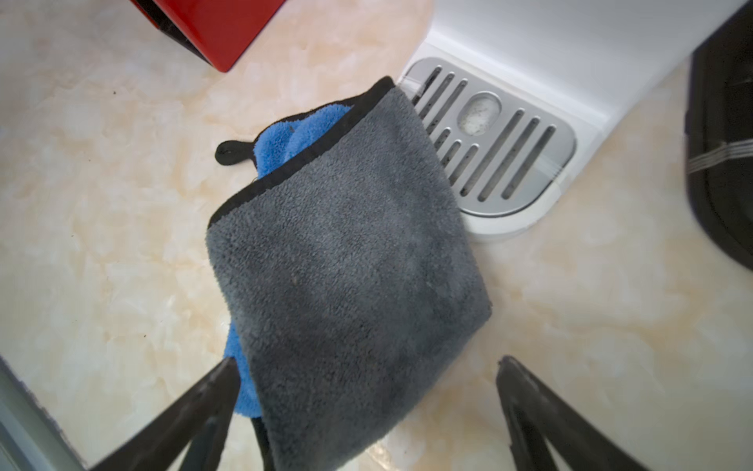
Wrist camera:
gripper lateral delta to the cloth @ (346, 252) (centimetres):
left: 1
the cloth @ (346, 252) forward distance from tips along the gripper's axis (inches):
2
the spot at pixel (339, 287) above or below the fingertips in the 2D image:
above
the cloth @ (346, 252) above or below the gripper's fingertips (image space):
above
